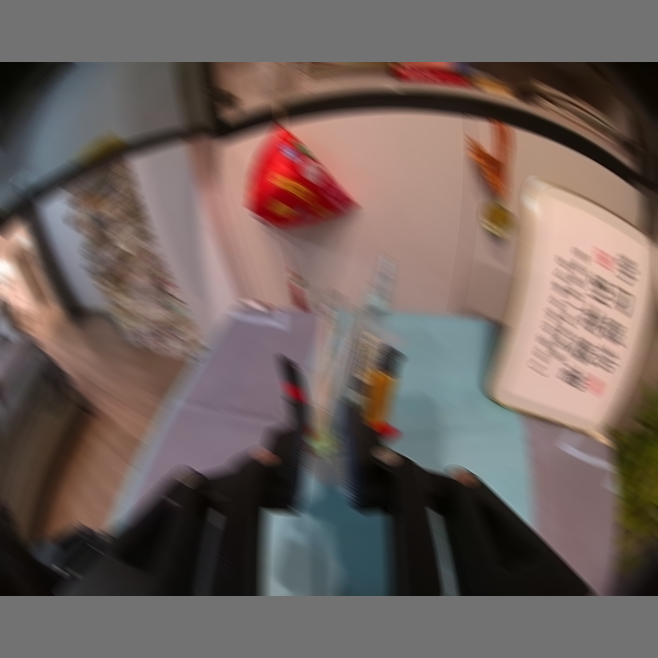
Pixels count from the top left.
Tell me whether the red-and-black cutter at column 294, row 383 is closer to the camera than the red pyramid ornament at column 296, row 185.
yes
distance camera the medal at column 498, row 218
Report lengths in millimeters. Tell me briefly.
Approximately 356 mm.
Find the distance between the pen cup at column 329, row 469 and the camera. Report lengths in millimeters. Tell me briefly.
That's 210 mm.
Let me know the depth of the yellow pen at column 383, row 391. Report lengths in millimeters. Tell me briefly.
It's 140 mm away.
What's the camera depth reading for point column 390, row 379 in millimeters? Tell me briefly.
It's 136 mm away.
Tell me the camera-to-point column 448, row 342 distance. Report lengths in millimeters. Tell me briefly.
Its depth is about 305 mm.
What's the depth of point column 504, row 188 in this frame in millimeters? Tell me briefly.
About 314 mm from the camera.
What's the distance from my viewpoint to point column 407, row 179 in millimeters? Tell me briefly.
I'd estimate 378 mm.
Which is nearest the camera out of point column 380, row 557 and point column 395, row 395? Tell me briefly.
Closer: point column 380, row 557
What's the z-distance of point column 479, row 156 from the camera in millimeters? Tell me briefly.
293 mm.
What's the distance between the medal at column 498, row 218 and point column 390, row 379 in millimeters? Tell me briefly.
~443 mm
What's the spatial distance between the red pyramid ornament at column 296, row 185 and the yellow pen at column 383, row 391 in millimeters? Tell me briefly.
Roughly 345 mm in a straight line.
